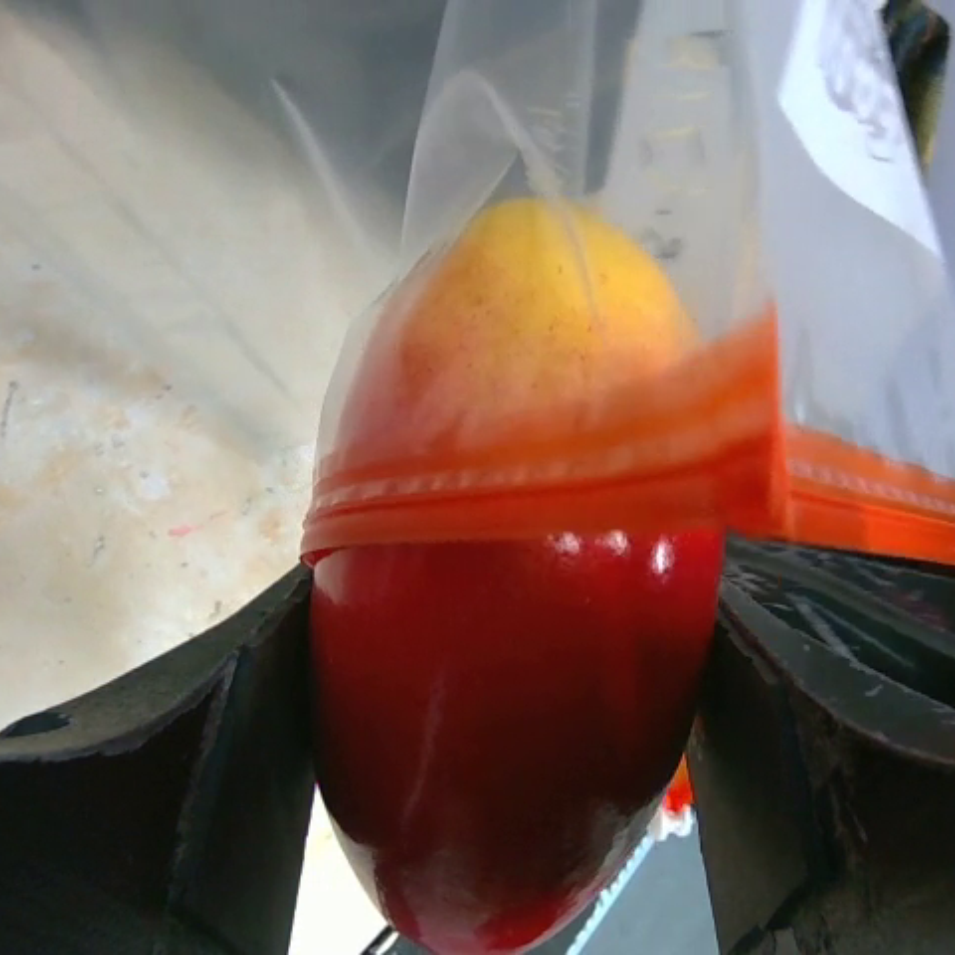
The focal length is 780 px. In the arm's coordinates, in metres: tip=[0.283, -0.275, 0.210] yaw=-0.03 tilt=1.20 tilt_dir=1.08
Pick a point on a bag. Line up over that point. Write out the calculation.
Bag: pixel (665, 313)
Going straight down, the gripper lands at: (108, 577)
Gap right in the image ≈ -0.027 m, after correcting for the viewing angle (in raw pixels, the point is right of the landing spot)
Gap up in the image ≈ 0.033 m
Image right, in the arm's axes = (cos(yaw), sin(yaw)) = (cos(-0.03), sin(-0.03)) = (1.000, -0.030)
Image up, in the arm's axes = (-sin(yaw), cos(yaw)) = (0.030, 1.000)
Move = gap right × image right + gap up × image up = -0.027 × (1.000, -0.030) + 0.033 × (0.030, 1.000) = (-0.026, 0.034) m
New position = tip + move = (0.283, -0.275) + (-0.026, 0.034) = (0.257, -0.241) m
Distance to move = √((-0.026)² + 0.034²) = 0.043 m
Lined up before the move (within 0.02 m)? 0.043 ≥ 0.02, so no
